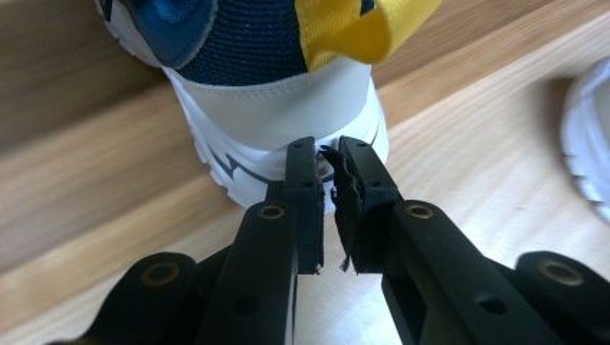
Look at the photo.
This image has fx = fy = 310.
The spot at <334, 35> appears at a camera distance of 89 mm.
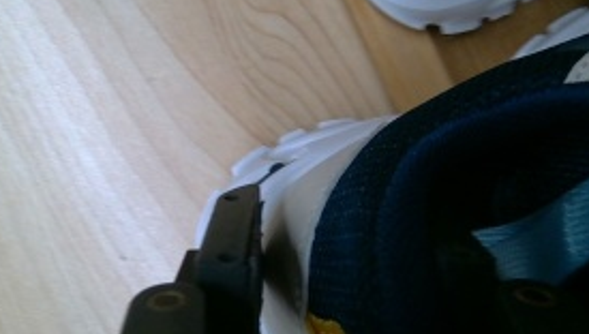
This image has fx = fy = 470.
The spot at <217, 48> appears at a camera distance of 169 mm.
